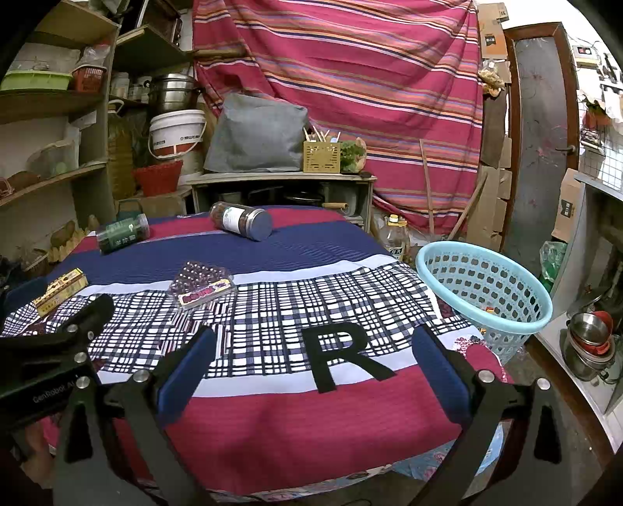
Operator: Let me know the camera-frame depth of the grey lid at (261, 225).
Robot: 42.6 cm.
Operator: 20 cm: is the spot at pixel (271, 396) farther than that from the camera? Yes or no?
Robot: No.
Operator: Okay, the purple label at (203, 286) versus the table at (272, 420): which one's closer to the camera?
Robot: The table.
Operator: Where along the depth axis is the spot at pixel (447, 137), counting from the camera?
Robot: 127.1 cm.
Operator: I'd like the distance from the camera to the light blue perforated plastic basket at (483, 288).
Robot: 39.6 cm.
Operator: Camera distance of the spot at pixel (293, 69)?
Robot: 99.6 cm.
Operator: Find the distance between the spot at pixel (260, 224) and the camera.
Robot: 42.3 cm.
